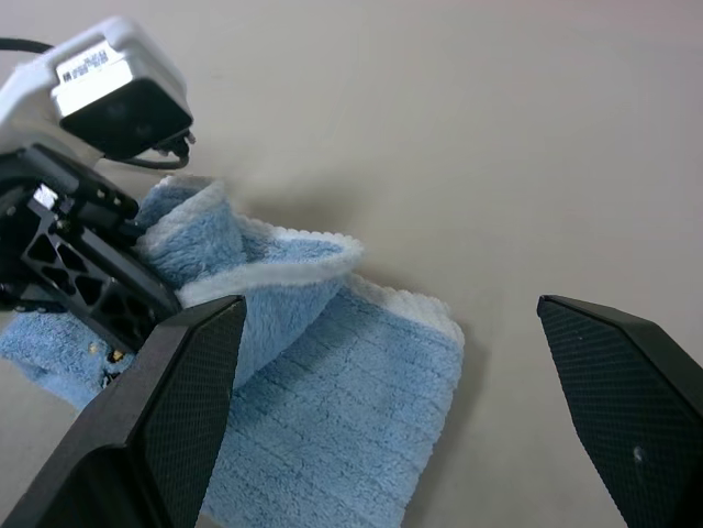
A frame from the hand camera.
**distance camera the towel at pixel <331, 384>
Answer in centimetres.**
~16.9 centimetres

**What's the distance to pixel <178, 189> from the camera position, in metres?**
~0.182 metres

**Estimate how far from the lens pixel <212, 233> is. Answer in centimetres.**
~16.5 centimetres

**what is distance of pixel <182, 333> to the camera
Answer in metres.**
~0.072 metres

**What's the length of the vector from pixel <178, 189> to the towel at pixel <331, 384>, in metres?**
~0.103 metres

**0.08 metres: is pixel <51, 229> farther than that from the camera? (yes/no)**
yes

